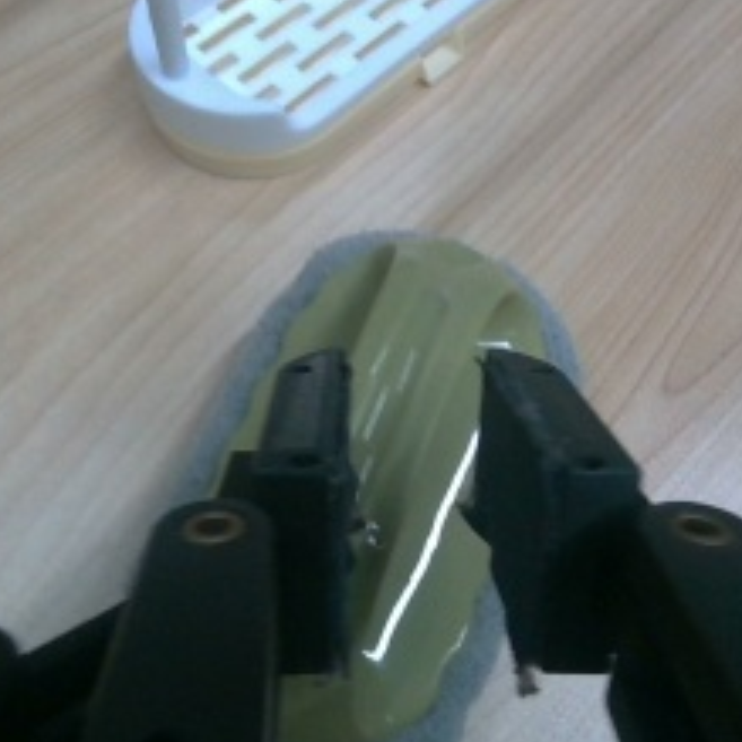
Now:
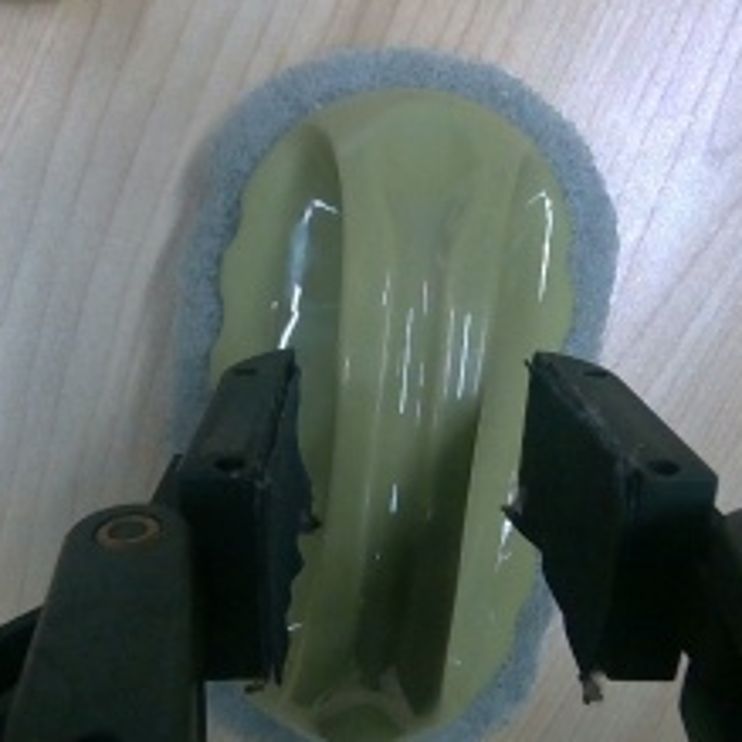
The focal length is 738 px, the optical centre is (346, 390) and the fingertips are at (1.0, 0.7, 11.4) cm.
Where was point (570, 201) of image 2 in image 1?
[547, 341]
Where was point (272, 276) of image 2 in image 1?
[321, 335]
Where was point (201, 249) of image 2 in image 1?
[279, 314]
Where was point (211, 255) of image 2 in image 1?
[284, 319]
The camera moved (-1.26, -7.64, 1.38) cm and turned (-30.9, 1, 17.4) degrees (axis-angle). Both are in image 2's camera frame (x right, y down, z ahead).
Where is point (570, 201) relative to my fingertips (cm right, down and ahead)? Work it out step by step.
Same point in image 1: (547, 341)
Lens distortion: small
Without the rotation = (547, 341) rotated by (30.9, -1, -17.4) degrees = (479, -191)
Disparity in y = -191 - 201 = -392 px
Pixels from centre = -191 - 390 = -581 px
Depth = (focal length · move down - pixels from centre · move ahead) / disparity = (738 · (-7.64) - (-581) · 1.38) / (-392) = (-5638.32 - (-801.78)) / (-392) = -4836.54 / (-392) = 12.3 cm
Right of the camera = (x - centre x) · depth / focal length = (570 - 346) · 12.3 / 738 = 3.7 cm
Down from the camera = (y - centre y) · depth / focal length = (201 - 390) · 12.3 / 738 = -3.2 cm
From the fingertips = (right, down, depth) - fingertips = (3.7, -3.2, 12.3) - (1.0, 0.7, 11.4) = (2.7, -3.9, 0.9) cm
Between the fingers? no
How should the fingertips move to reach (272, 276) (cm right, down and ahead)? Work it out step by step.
Same point in image 1: (321, 335)
Lens distortion: small
Without the rotation = (321, 335) rotated by (30.9, -1, -17.4) degrees = (213, -106)
Disparity in y = -106 - 276 = -382 px
Pixels from centre = -106 - 390 = -496 px
Depth = (focal length · move down - pixels from centre · move ahead) / disparity = (738 · (-7.64) - (-496) · 1.38) / (-382) = (-5638.32 - (-684.48)) / (-382) = -4953.84 / (-382) = 13.0 cm
Right of the camera = (x - centre x) · depth / focal length = (272 - 346) · 13.0 / 738 = -1.3 cm
Down from the camera = (y - centre y) · depth / focal length = (276 - 390) · 13.0 / 738 = -2.0 cm
From the fingertips = (right, down, depth) - fingertips = (-1.3, -2.0, 13.0) - (1.0, 0.7, 11.4) = (-2.3, -2.7, 1.6) cm
Between the fingers? no
